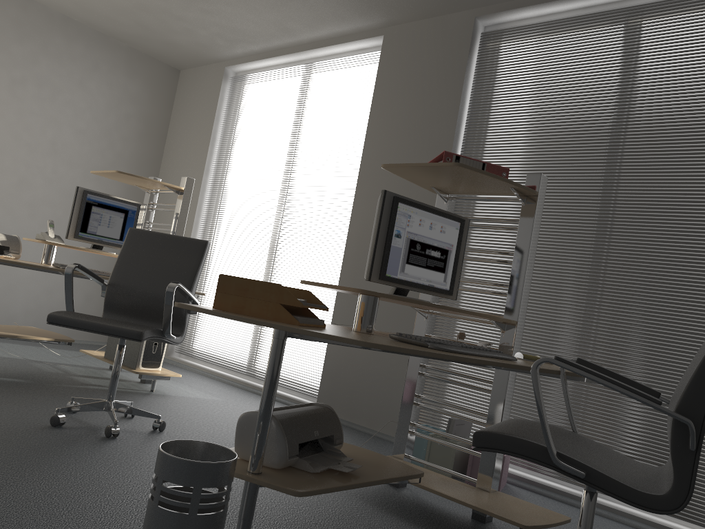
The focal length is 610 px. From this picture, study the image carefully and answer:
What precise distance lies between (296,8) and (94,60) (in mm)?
2360

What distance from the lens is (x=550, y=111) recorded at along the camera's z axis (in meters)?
3.79

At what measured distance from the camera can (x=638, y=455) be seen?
3.14 meters

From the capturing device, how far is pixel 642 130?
3.41 meters

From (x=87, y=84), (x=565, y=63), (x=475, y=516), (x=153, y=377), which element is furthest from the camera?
(x=87, y=84)

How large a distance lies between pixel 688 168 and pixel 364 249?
7.01ft

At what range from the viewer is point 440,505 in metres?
2.80

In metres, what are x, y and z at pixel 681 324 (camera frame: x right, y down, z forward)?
(1.68, 0.30, 3.12)

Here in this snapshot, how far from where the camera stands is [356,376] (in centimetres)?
432

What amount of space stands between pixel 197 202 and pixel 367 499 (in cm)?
397

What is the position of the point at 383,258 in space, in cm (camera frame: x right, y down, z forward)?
(12, -2, 247)

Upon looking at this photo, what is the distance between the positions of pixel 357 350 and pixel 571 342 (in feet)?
4.94

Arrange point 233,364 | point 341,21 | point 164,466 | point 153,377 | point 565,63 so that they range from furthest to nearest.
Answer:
point 233,364, point 341,21, point 153,377, point 565,63, point 164,466

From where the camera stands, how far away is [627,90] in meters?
3.50

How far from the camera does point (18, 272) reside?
5.52m

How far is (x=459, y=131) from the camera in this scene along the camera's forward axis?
4176 millimetres

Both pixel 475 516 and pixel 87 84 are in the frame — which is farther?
pixel 87 84

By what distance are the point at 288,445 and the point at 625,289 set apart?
2253 millimetres

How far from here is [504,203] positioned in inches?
153

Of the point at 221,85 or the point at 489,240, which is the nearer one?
the point at 489,240

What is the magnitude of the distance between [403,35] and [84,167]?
10.9 ft

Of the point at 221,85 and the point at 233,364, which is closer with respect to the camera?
the point at 233,364

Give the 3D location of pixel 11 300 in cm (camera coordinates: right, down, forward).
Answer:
(-307, 33, 549)
